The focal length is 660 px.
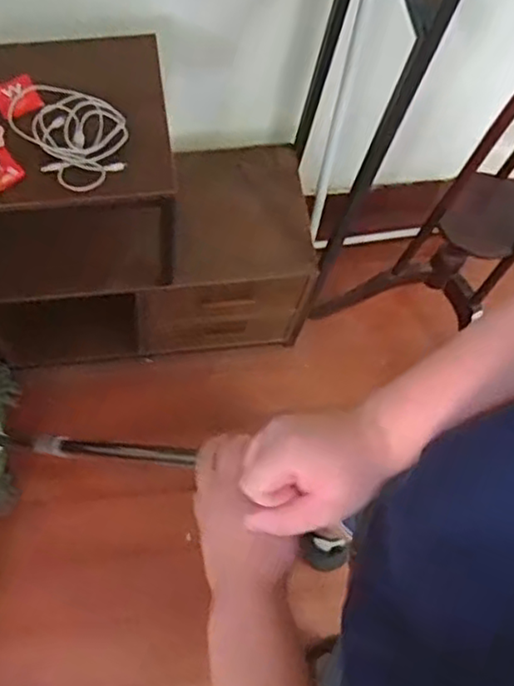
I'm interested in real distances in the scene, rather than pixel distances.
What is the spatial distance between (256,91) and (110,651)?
1.14m

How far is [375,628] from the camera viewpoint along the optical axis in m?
0.39

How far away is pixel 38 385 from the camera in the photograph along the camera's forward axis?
1.37m

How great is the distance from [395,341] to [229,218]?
574mm

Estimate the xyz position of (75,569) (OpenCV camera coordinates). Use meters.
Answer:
(-0.366, 0.458, 1.263)

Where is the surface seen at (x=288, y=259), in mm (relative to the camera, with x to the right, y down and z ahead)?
(52, -149, 1230)

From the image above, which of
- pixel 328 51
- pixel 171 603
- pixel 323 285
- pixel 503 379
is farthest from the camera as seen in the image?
pixel 323 285

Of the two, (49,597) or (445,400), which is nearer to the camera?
(445,400)

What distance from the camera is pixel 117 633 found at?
51.19 inches

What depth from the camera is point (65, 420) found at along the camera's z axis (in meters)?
1.40

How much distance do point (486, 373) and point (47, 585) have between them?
3.536 ft

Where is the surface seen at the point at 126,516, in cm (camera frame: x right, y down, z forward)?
(-26.7, 35.5, 129.8)

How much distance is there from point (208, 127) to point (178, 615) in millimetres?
993

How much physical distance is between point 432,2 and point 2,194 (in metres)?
0.59

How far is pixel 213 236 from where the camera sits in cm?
119.5

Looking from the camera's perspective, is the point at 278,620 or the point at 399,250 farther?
the point at 399,250

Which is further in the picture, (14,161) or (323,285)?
(323,285)

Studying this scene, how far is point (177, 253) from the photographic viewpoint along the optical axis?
1182mm

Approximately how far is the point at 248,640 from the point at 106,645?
1.01m

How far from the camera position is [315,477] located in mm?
461

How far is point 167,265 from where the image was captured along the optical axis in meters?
1.18

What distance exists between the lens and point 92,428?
4.655 feet

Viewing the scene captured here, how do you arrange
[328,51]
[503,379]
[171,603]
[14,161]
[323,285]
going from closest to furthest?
1. [503,379]
2. [14,161]
3. [328,51]
4. [171,603]
5. [323,285]
